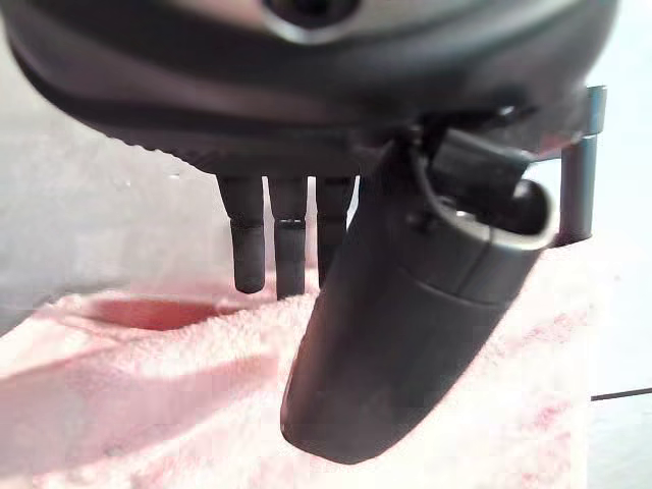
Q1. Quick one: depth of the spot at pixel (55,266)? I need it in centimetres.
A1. ~22.6 cm.

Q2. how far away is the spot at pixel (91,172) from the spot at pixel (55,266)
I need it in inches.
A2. ~3.0 in.

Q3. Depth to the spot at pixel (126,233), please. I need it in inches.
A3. ~8.7 in.

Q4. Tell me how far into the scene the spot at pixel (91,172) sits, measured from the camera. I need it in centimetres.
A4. ~21.6 cm.

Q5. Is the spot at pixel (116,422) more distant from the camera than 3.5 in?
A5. Yep.

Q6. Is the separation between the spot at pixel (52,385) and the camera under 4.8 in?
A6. Nope.

